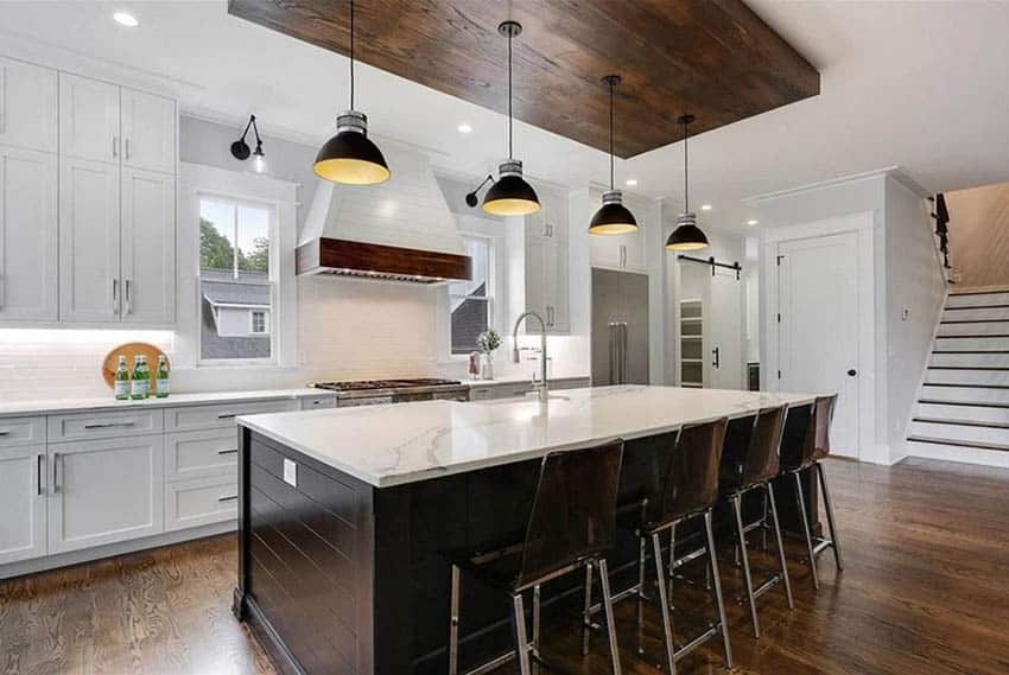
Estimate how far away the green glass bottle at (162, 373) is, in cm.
362.8
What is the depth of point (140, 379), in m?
3.561
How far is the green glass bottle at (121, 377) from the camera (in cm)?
348.0
